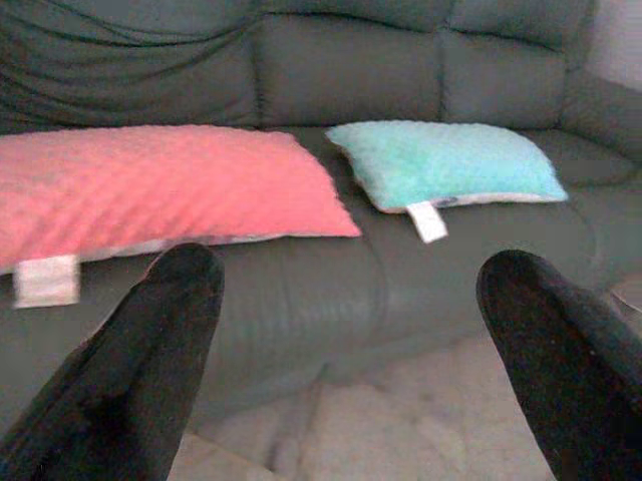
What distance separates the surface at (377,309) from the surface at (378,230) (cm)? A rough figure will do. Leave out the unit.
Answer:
12
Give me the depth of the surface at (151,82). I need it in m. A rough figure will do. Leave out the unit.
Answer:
0.73
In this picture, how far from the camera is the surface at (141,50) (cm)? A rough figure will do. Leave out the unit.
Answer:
70
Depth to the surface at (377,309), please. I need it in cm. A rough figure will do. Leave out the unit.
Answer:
58
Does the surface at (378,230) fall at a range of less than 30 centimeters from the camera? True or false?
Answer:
False
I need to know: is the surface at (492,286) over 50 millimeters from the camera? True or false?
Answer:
True
